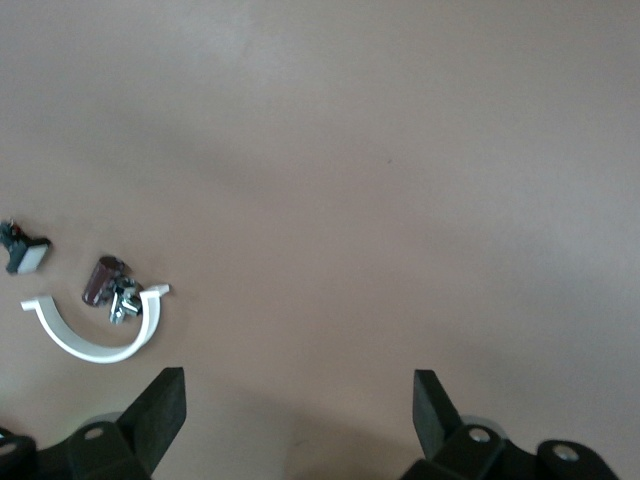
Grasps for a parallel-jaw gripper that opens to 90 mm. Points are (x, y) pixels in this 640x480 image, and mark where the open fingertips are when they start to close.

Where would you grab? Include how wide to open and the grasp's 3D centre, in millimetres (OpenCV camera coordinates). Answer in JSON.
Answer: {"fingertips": [[112, 341], [118, 363]], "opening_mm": 32, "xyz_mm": [-277, 144, 513]}

